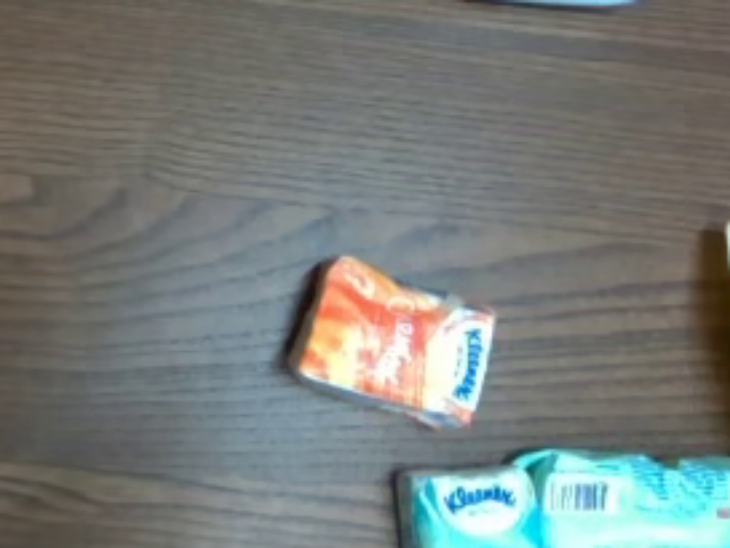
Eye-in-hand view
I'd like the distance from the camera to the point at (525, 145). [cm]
41.8 cm
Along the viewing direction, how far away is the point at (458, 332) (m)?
0.365 m
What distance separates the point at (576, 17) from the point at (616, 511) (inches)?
8.7 in
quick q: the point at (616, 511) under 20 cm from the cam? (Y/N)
N
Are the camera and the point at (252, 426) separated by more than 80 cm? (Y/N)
N
